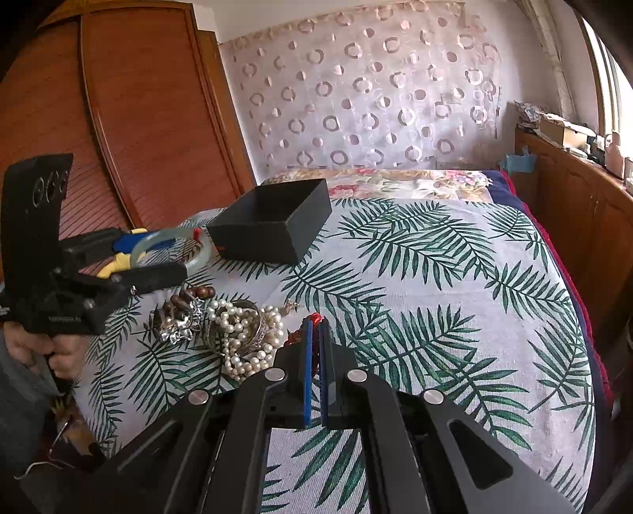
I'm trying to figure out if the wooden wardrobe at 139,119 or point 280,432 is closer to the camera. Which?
Point 280,432 is nearer.
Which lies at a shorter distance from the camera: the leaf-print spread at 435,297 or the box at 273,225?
The leaf-print spread, it seems.
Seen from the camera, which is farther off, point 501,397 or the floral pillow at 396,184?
I think the floral pillow at 396,184.
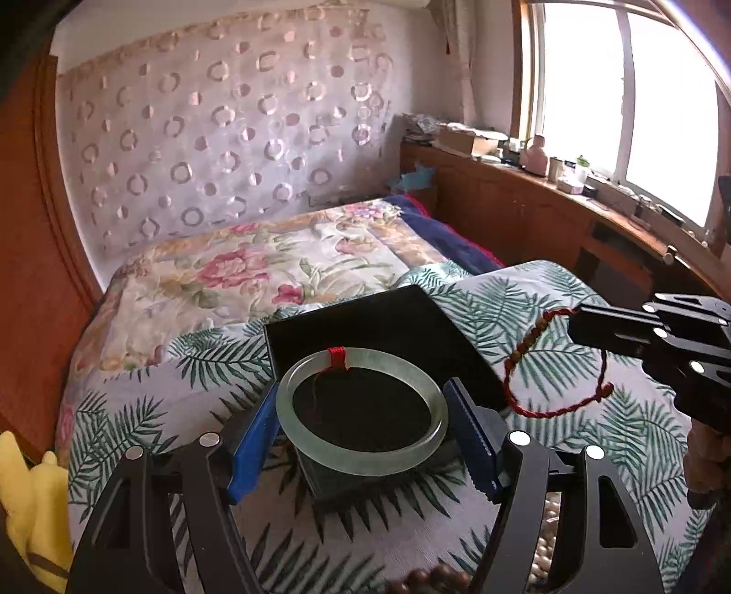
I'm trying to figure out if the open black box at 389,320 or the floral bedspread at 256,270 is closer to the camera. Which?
The open black box is nearer.
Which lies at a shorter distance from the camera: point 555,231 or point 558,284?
Point 558,284, it seems.
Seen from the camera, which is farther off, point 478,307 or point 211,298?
I think point 211,298.
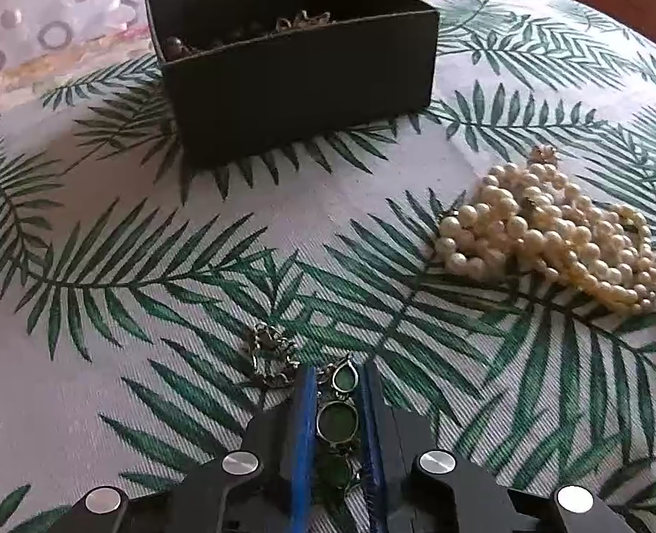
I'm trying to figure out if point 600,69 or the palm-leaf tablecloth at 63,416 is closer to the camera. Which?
The palm-leaf tablecloth at 63,416 is nearer.
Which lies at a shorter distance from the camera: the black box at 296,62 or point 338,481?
Point 338,481, it seems.
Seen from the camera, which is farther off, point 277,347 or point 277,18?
I think point 277,18.
